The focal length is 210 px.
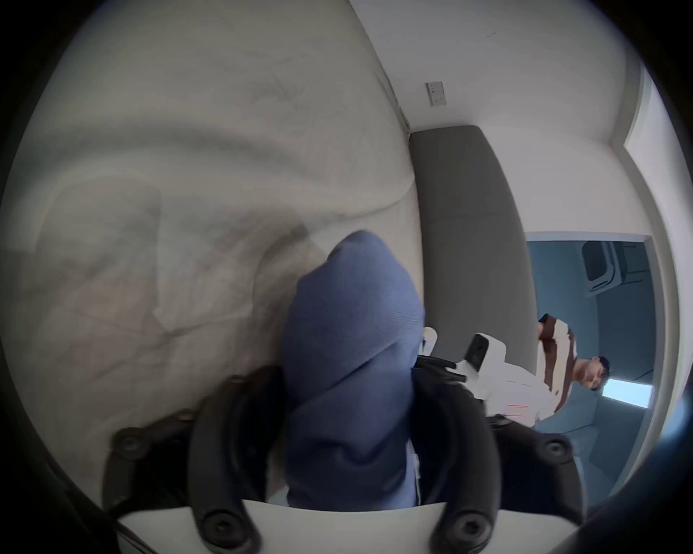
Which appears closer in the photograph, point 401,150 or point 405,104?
point 401,150

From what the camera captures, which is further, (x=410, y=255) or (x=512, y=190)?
(x=512, y=190)

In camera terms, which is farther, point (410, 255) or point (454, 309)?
point (454, 309)

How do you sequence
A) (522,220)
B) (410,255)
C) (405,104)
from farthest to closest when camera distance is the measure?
(405,104) → (522,220) → (410,255)

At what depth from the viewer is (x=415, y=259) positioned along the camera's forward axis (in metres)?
0.668

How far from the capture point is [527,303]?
60.2 cm

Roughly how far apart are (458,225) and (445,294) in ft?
1.054

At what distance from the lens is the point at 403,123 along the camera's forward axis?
0.952m

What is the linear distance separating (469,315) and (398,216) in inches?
20.14

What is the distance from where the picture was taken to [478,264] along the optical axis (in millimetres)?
731

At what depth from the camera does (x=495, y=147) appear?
2.865 feet

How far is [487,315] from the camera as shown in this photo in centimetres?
66.9

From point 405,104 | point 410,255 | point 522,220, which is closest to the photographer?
point 410,255

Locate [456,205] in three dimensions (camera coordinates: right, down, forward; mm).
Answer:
(512, -340, 837)

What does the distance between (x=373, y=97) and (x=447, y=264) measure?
672 millimetres

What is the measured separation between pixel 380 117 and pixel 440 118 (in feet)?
3.187

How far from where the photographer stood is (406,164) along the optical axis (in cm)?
75.6

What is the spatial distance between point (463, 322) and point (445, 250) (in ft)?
1.021

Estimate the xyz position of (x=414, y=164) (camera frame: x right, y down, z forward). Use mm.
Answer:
(381, -645, 1011)

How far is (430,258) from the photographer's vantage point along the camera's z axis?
837 mm

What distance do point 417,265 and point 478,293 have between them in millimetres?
294

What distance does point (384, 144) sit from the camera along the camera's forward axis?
40.8cm

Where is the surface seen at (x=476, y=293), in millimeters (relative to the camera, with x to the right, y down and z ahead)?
(511, 62, 710)
